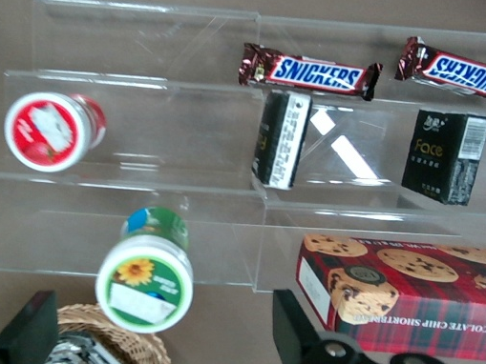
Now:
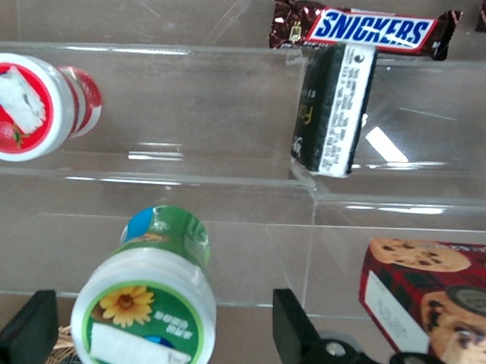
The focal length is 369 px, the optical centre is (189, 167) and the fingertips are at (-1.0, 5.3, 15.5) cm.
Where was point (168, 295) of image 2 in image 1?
[163, 265]
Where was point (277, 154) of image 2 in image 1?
[242, 169]
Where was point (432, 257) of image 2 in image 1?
[343, 247]
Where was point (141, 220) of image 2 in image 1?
[138, 218]
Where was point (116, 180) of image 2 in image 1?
[118, 187]
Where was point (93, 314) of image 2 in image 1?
[112, 277]
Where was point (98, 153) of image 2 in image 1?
[101, 164]
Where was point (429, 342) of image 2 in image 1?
[330, 300]
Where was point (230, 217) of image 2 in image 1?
[204, 217]
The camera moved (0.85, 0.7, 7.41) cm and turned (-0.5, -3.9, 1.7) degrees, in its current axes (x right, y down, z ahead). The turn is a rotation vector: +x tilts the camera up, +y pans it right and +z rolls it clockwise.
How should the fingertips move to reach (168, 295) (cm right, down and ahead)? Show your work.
Match in image 1: (163, 265)
Lens distortion: small
Without the rotation = (163, 265) rotated by (0.5, 3.9, -1.7) degrees = (191, 262)
Disparity in y = 262 - 295 = -33 px
Pixels from centre = 262 - 167 = 95 px
Depth = (focal length · move down - pixels from centre · move ahead) / disparity = (369 · 0.7 - 95 · 7.41) / (-33) = (258.3 - 703.95) / (-33) = -445.65 / (-33) = 13.5 cm
Right of the camera = (x - centre x) · depth / focal length = (168 - 189) · 13.5 / 369 = -0.8 cm
Down from the camera = (y - centre y) · depth / focal length = (295 - 167) · 13.5 / 369 = 4.7 cm
Offset = (right, down, depth) - fingertips = (-0.8, 4.7, 13.5) - (-1.0, 5.3, 15.5) = (0.2, -0.6, -2.0) cm
If I closed now, would that point be between the fingertips? yes
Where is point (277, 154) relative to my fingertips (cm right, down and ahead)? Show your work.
Match in image 1: (242, 169)
Lens distortion: small
Without the rotation = (242, 169) rotated by (0.5, 3.9, -1.7) degrees = (268, 164)
Disparity in y = 164 - 154 = 10 px
Pixels from centre = 164 - 167 = -3 px
Depth = (focal length · move down - pixels from centre · move ahead) / disparity = (369 · 0.7 - (-3) · 7.41) / 10 = (258.3 - (-22.23)) / 10 = 280.53 / 10 = 28.1 cm
Right of the camera = (x - centre x) · depth / focal length = (277 - 189) · 28.1 / 369 = 6.7 cm
Down from the camera = (y - centre y) · depth / focal length = (154 - 167) · 28.1 / 369 = -1.0 cm
Offset = (right, down, depth) - fingertips = (6.7, -1.0, 28.1) - (-1.0, 5.3, 15.5) = (7.7, -6.3, 12.6) cm
If I closed now, would that point be between the fingertips? no
